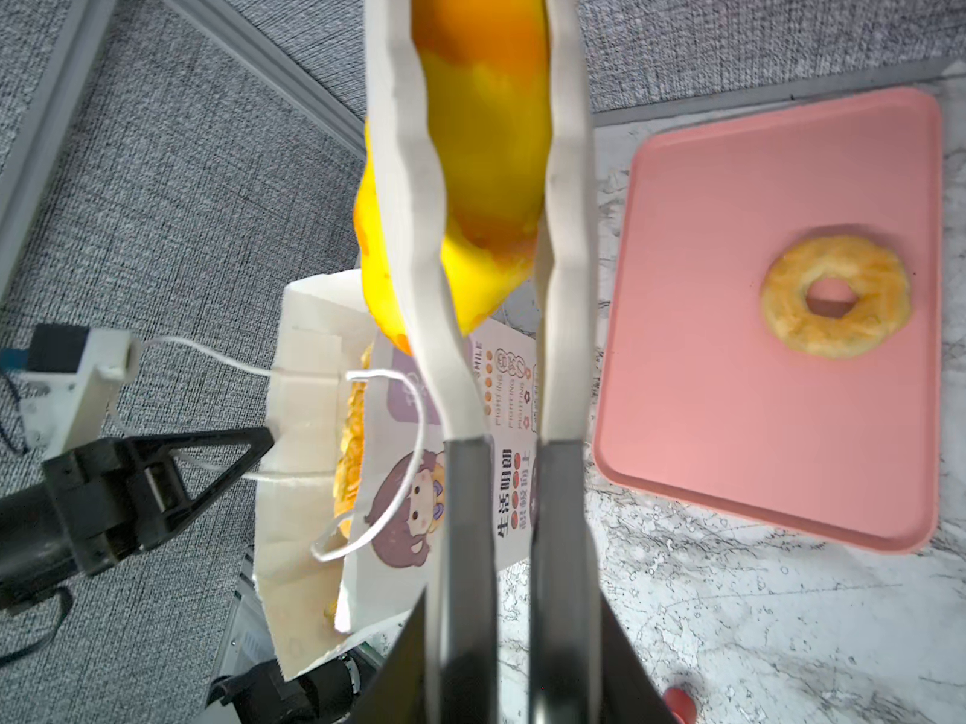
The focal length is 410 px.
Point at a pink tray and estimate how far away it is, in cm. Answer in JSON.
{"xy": [750, 428], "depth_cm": 37.7}
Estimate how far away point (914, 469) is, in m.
0.316
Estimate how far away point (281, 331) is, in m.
0.321
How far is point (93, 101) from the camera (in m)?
0.506
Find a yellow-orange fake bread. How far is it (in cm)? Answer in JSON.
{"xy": [850, 260], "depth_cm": 34.6}
